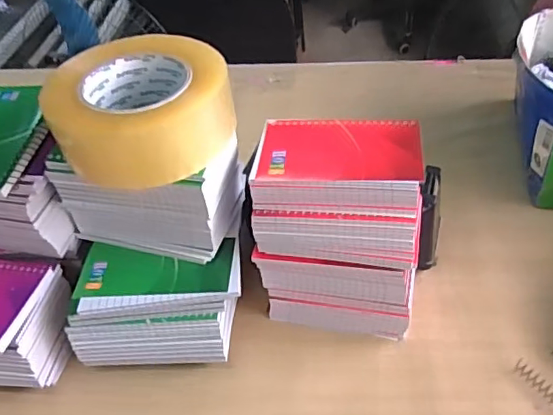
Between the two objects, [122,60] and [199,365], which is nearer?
[122,60]

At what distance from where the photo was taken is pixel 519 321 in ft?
1.621

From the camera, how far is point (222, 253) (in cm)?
48.0

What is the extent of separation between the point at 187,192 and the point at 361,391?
0.230 m

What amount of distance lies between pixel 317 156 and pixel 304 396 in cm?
20.9

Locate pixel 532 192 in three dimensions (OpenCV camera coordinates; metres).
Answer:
(0.293, -0.018, 0.600)

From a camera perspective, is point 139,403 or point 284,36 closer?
point 139,403

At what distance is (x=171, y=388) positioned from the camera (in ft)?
1.603

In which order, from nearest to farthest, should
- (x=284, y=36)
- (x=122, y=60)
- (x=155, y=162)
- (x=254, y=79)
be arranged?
1. (x=155, y=162)
2. (x=122, y=60)
3. (x=254, y=79)
4. (x=284, y=36)

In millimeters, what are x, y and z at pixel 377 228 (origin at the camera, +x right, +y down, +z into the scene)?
(80, 16, 424)

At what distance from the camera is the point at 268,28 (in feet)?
7.585

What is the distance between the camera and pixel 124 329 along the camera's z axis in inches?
18.36

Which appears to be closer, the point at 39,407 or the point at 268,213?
the point at 268,213

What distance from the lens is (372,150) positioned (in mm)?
435

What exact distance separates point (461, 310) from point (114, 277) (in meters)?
0.323

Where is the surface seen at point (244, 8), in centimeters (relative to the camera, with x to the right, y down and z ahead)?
(-13.3, -83.2, 227.7)

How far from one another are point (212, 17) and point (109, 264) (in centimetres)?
201.1

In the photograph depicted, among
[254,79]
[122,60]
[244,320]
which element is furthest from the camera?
[254,79]

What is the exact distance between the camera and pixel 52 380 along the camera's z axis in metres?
0.503

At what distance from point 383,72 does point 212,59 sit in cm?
50.3

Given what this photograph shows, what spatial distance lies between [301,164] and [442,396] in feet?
0.761

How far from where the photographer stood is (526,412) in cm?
43.3

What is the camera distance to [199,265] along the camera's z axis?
473 mm
